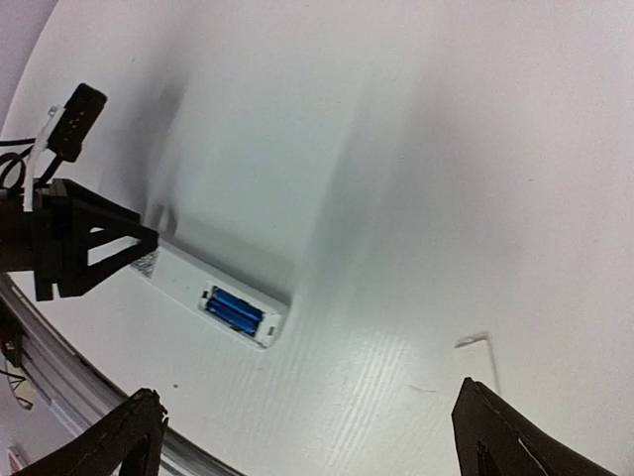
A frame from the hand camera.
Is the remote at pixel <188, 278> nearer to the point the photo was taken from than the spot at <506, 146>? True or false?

False.

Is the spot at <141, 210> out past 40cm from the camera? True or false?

False.

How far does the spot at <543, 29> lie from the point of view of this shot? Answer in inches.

Maybe 7.6in.

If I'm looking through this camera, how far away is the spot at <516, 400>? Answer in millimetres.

That's 193mm.

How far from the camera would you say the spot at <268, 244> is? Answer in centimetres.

Estimated at 25.0cm.

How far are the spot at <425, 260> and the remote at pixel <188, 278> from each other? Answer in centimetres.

About 17.1cm, straight-line.

